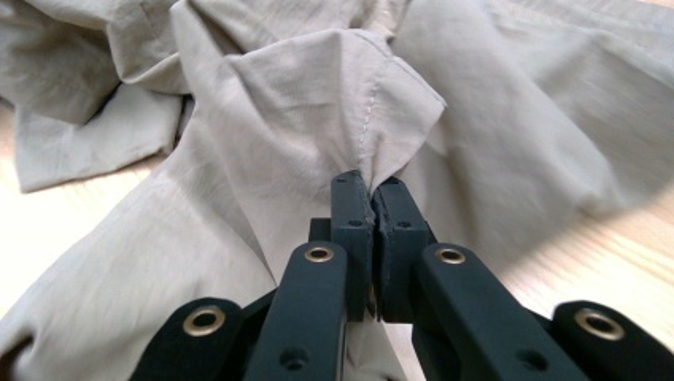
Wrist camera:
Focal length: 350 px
1. Tell me the distance from the viewpoint to point (x=345, y=129). Measure in inches.
Estimated at 4.4 inches.
2. Give me the depth of point (x=264, y=99). Measure in inches.
It's 5.0 inches away.
3. Under 2 inches from the camera, the shorts @ (x=278, y=102)?
No.
4. Tell me the distance from the camera to point (x=255, y=81). Measure in inches.
I'd estimate 5.1 inches.
